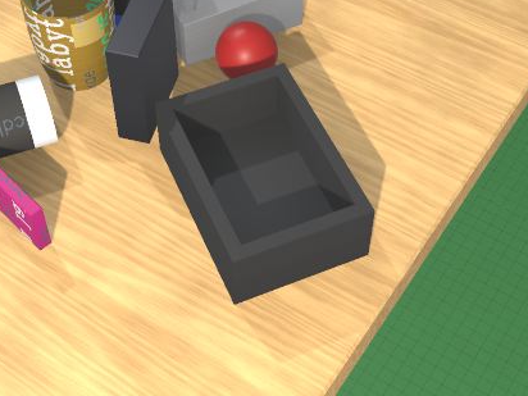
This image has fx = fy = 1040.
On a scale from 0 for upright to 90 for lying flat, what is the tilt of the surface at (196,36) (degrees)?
About 0°.
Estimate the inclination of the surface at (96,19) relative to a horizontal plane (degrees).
About 89°.
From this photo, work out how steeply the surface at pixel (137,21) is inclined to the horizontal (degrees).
About 0°.
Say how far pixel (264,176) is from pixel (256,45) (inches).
About 3.6 inches.
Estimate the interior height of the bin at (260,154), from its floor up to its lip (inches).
About 1.5 inches.
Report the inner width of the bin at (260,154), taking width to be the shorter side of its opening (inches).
About 2.8 inches.
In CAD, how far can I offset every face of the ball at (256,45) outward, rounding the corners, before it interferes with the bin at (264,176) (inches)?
About 0.7 inches.
